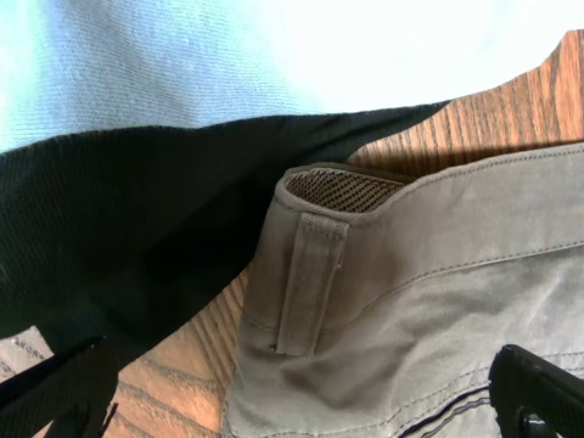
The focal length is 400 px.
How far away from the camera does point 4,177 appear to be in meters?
0.079

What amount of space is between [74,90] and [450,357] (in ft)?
0.461

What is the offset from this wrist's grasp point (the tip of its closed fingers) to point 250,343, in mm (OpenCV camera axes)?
(-14, 1, 15)

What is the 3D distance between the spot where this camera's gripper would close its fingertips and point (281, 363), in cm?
2.0

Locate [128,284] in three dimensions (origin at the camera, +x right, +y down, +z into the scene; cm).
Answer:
(-4.4, 1.8, 10.9)

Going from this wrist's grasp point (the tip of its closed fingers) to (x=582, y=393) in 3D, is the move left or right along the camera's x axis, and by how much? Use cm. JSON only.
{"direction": "right", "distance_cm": 4.8}

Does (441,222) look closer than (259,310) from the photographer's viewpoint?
No

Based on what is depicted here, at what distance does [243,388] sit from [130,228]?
5.9 cm

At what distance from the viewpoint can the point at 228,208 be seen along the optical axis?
11.0 cm

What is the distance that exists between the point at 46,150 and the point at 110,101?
0.016 meters

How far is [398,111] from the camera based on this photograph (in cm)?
11.3

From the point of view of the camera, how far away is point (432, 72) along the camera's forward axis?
0.350ft

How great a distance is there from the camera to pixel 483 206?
5.44 inches

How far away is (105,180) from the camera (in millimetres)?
85

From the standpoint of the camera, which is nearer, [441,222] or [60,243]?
[60,243]

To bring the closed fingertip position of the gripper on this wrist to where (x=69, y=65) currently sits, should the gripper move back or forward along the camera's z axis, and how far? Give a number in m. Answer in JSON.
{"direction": "back", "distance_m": 0.017}

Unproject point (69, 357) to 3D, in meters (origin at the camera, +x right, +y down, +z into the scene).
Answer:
(-0.044, 0.028, 0.080)

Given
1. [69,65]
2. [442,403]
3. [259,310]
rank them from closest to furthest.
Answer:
[69,65] < [259,310] < [442,403]

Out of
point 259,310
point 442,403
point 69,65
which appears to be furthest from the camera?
point 442,403

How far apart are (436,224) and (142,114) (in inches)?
3.79

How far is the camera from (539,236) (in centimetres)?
14.6

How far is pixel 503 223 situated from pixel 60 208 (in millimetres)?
139

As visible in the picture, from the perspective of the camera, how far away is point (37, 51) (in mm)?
76

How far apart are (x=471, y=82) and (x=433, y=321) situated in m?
0.080

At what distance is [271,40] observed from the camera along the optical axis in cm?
9.2

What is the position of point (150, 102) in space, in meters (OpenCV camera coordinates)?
(-0.030, -0.024, 0.084)

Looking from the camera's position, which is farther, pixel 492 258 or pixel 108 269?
pixel 492 258
